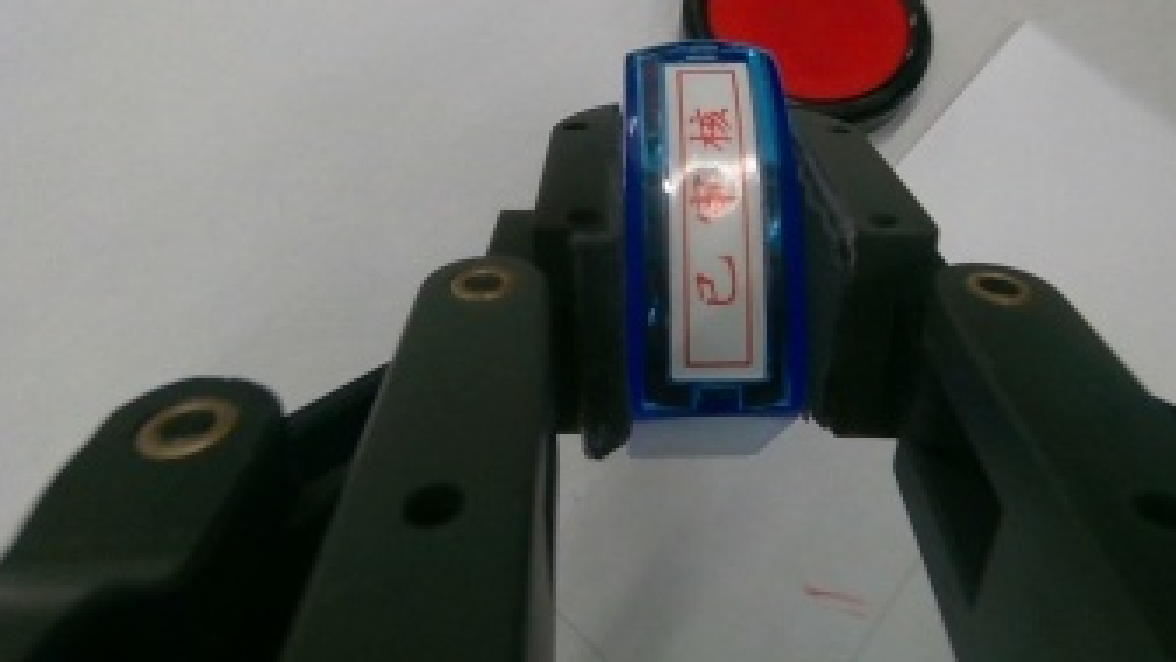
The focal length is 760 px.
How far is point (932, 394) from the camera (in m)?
0.081
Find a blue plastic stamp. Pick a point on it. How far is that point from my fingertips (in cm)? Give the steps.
Where the fingertips would meet: pixel (681, 212), depth: about 10.8 cm
Blue plastic stamp: pixel (715, 341), depth: about 9.9 cm
Ahead = object depth - fingertip depth = 9.9 - 10.8 = -0.9 cm
Right of the fingertips: about 0.4 cm
Down from the fingertips: about 1.7 cm
Straight-line distance = sqrt(ahead^2 + right^2 + down^2) = sqrt((-0.9)^2 + 0.4^2 + 1.7^2) = 2.0 cm
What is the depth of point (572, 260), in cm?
8.8
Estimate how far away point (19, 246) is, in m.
0.178
